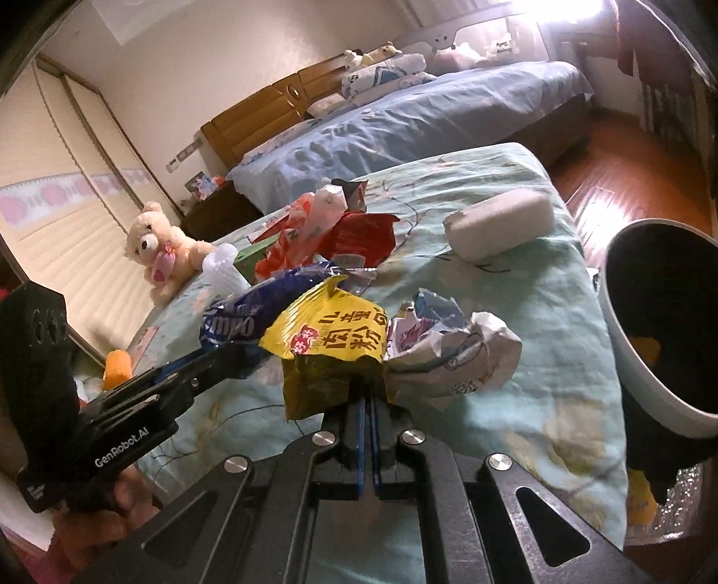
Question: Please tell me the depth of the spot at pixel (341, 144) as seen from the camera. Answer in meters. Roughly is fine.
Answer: 0.61 meters or so.

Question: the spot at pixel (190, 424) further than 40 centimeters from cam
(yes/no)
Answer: No.

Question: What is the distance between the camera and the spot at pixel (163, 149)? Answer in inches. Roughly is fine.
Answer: It's roughly 73 inches from the lens.

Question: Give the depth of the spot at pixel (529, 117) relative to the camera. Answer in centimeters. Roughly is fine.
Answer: It's roughly 77 centimeters from the lens.

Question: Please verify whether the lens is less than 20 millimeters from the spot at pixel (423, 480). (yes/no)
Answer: No.

